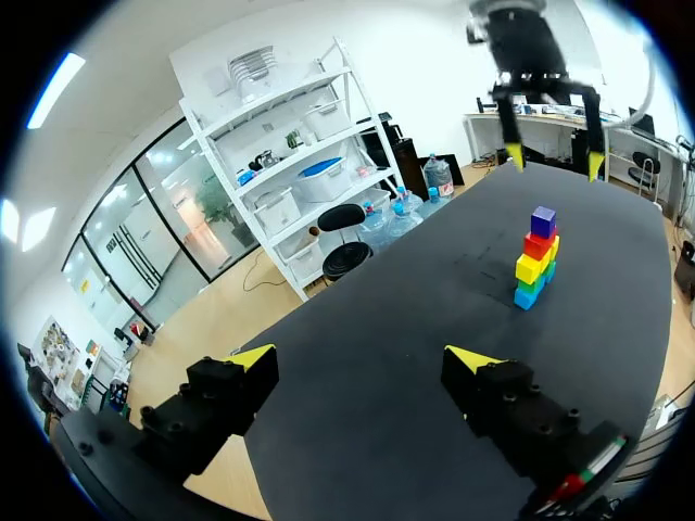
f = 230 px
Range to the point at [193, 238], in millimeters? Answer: 2546
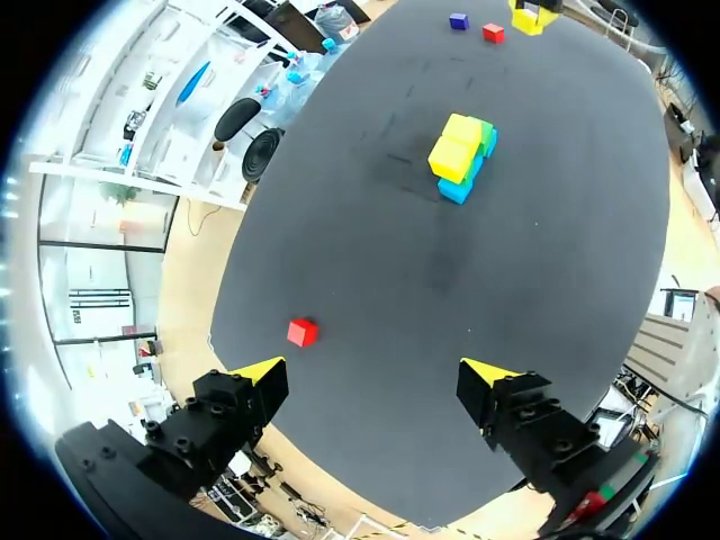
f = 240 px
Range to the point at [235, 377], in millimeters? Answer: 71
